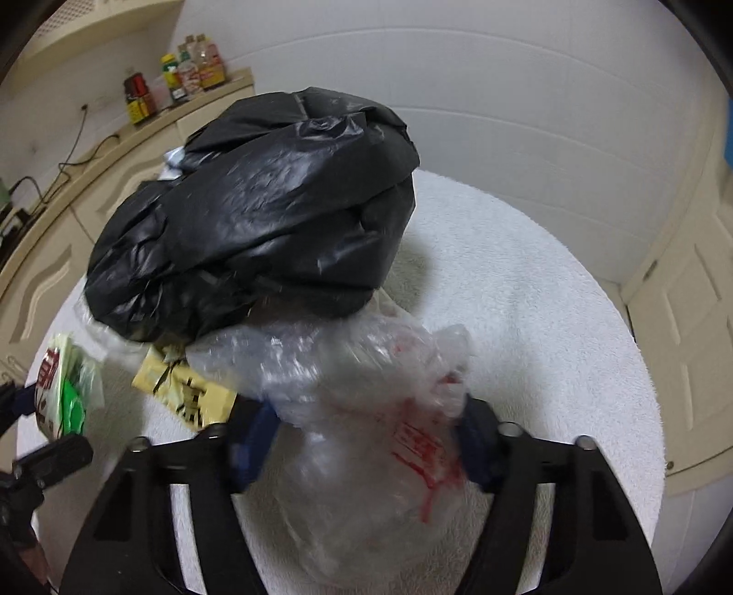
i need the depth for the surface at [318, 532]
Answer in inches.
roughly 3.2in

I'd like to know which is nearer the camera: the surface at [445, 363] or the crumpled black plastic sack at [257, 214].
the crumpled black plastic sack at [257, 214]

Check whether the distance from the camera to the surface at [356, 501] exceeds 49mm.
yes

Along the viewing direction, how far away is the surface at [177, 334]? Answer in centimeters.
roughly 9.6cm

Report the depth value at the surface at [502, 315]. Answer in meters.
roughly 0.135m

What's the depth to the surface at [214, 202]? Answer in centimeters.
roughly 7.0cm

